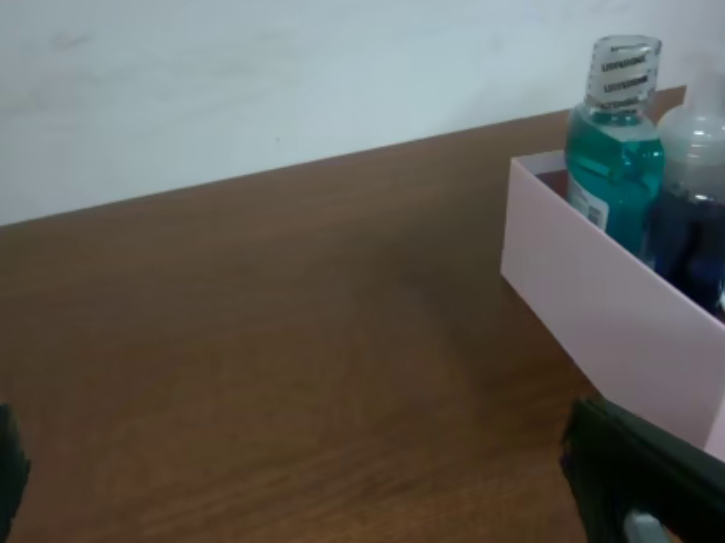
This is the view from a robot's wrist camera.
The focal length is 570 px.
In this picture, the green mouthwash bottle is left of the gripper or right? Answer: Right
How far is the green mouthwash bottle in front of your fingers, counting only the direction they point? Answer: 210mm
